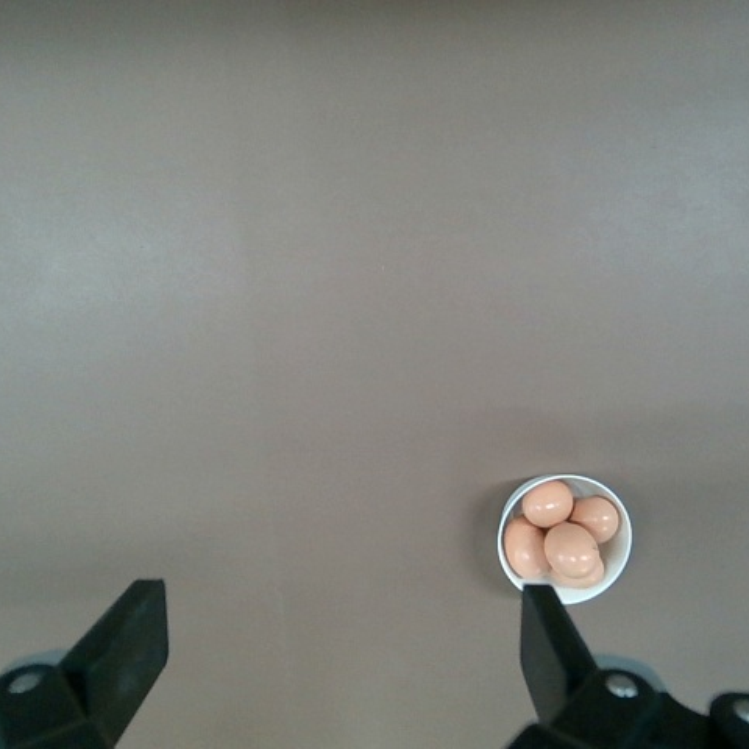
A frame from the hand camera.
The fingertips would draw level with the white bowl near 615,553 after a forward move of 14.2 inches.
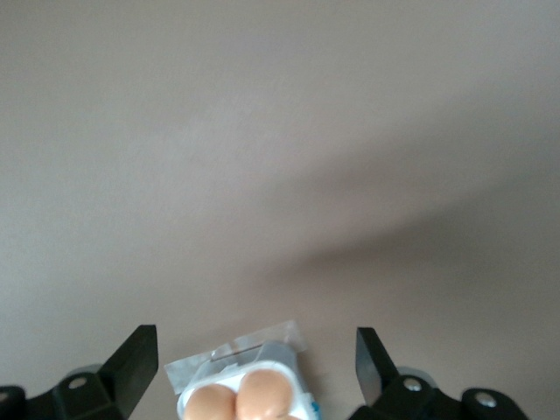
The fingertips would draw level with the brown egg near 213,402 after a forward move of 3.5 inches.
